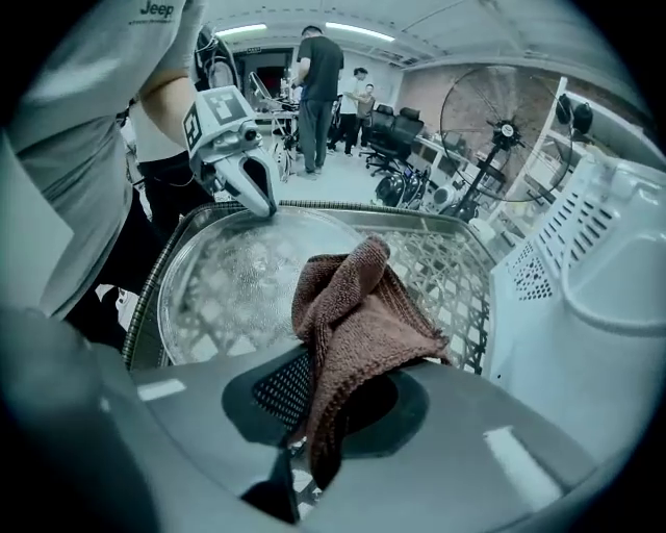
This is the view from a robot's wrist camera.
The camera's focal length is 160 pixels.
> Depth to the spot at pixel 289,148, please. In metres, please. Answer in a sentence.
The z-distance from the camera to the spot at pixel 289,148 is 1.711 meters.
> Is it the plate seen at 228,280 or the spot at pixel 228,333 that's closer to the camera? Answer in a sentence.
Of the plate seen at 228,280 and the spot at pixel 228,333, the shallower in depth is the spot at pixel 228,333.
> Which has the larger distance to the camera, the spot at pixel 360,221 or the spot at pixel 209,304? Answer in a sentence.
Comparing the spot at pixel 360,221 with the spot at pixel 209,304, the object at greater depth is the spot at pixel 360,221.
> the depth at the spot at pixel 280,321 (metres)? Answer in a sentence.
The estimated depth of the spot at pixel 280,321 from the camera is 0.154 meters.
> So how far away from us is the spot at pixel 281,230 in this picture (metres)? Answer in a sentence.
The camera depth at the spot at pixel 281,230 is 0.229 meters.
> How far away does the spot at pixel 284,130 sit from the point where this was shot (metres)? Answer in a sentence.
The spot at pixel 284,130 is at a depth of 1.659 meters.
> If you stretched a string from the plate seen at 228,280 straight to the spot at pixel 228,333, how long would it be (metres)? Answer in a sentence.
The vector from the plate seen at 228,280 to the spot at pixel 228,333 has a length of 0.065 meters.
